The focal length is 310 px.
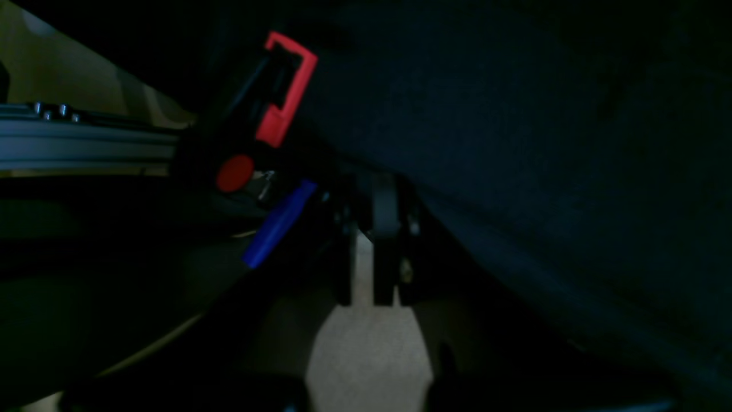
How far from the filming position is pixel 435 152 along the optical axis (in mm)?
147

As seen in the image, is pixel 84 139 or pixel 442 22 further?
pixel 84 139

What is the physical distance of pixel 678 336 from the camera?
118 mm

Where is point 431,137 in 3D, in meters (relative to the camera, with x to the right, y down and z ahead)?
(0.028, -0.034, 0.146)

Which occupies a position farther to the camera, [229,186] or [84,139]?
[84,139]

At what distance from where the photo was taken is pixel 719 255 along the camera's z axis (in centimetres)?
10.9

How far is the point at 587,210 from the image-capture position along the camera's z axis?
124mm

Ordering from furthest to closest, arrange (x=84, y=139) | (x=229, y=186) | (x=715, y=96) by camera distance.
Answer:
1. (x=84, y=139)
2. (x=229, y=186)
3. (x=715, y=96)

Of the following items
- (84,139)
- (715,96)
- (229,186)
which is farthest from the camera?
(84,139)

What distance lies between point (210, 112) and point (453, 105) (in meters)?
0.111

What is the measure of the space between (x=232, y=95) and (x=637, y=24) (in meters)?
0.165

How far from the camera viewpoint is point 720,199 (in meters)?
0.107

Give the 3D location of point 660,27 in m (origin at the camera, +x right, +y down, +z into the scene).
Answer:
(0.103, -0.065, 0.109)

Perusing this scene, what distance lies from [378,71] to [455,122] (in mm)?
46

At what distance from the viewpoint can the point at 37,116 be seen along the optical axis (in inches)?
13.55

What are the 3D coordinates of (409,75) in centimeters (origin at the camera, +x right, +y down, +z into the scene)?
(1.8, -6.3, 14.7)

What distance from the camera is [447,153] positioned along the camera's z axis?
14.4 centimetres

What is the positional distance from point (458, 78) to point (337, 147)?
69 millimetres

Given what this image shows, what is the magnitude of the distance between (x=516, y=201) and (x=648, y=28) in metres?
0.076

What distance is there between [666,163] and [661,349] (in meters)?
0.074

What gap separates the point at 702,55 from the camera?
105mm

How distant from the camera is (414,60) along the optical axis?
0.478 ft

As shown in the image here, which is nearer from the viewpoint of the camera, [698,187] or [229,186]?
[698,187]
